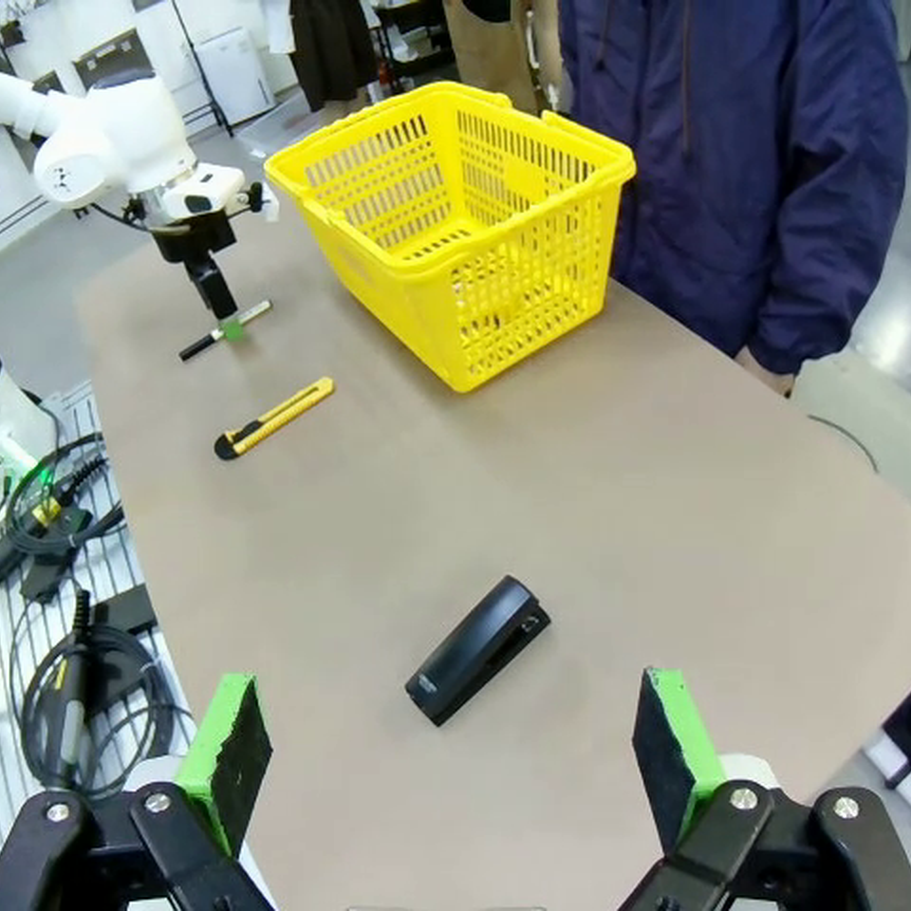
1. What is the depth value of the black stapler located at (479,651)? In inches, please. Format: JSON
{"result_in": 18.5}
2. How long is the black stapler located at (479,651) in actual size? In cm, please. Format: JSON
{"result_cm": 11.3}
